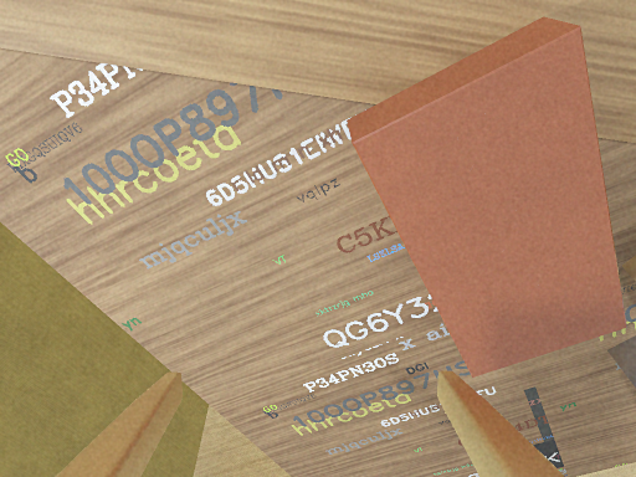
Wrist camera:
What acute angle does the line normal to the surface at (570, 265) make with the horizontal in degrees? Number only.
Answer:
90
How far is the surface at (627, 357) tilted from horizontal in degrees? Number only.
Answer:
90
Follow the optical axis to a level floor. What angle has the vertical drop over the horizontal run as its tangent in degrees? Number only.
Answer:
56
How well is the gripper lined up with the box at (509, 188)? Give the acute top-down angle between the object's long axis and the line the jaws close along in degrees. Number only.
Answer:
61
